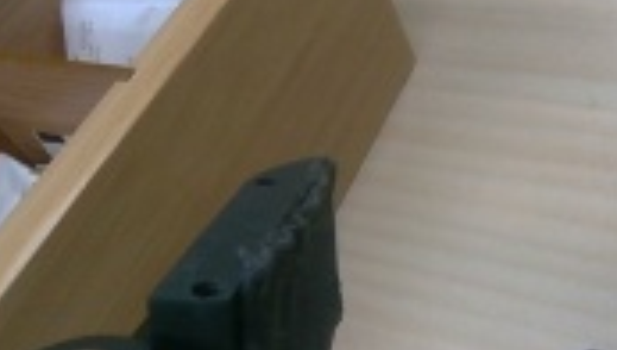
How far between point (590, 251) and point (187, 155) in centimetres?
10.0

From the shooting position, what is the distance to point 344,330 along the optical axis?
0.673 feet

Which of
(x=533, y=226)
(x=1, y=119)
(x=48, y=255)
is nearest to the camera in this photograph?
(x=48, y=255)

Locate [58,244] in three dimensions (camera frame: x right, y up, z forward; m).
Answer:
(-0.044, -0.013, 0.156)

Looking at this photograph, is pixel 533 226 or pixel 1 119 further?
pixel 1 119

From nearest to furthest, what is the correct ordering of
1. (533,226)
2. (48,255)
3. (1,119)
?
(48,255)
(533,226)
(1,119)

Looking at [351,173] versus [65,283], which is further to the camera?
[351,173]

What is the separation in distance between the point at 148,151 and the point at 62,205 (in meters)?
0.020

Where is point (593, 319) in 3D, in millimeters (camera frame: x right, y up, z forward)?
(68, -35, 178)

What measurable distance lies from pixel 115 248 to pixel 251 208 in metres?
0.084

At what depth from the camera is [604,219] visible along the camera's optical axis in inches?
7.58

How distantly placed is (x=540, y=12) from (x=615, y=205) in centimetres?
8.4

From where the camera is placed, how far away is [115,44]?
0.747 feet

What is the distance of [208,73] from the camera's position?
0.588 ft

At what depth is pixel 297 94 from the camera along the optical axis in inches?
8.09

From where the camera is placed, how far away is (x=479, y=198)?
0.212 meters

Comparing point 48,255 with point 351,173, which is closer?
point 48,255

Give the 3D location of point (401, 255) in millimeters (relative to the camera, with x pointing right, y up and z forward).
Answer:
(26, -22, 212)

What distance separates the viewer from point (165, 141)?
0.568 feet

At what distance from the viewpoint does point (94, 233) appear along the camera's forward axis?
0.162 meters

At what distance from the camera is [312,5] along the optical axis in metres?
0.206

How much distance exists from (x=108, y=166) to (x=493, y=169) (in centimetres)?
10.5

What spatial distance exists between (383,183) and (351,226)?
1.6 cm
